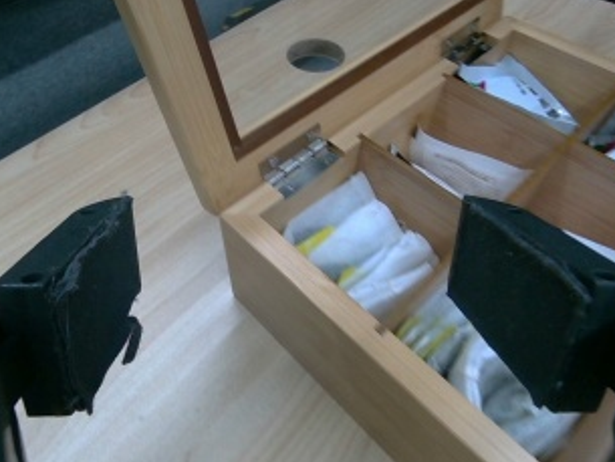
### Which lies at the greater depth: the box wall at pixel <323, 325> or point <353, 39>?
point <353, 39>

### Which of point <218, 61> and point <315, 354> is at the front, depth-wise?
point <315, 354>

### Is the distance from the camera to point <37, 269> smaller than the distance from the camera to point <303, 158>?
yep

### i need the depth for point <303, 122>
[centimeters]
20.1 centimetres

### If you stretched a string from point <315, 354> straight to point <303, 122>, how long would it be? [centimeters]
10.4 centimetres

### What's the length of the vector from the box wall at pixel <323, 325> to point <37, 269>? [centimeters]
11.9 centimetres

### Please report the distance between the lens and point <547, 126>. [centimeters]
22.1 centimetres

### Point <303, 158> is how far from point <547, 126>? [centimeters]
11.9 centimetres

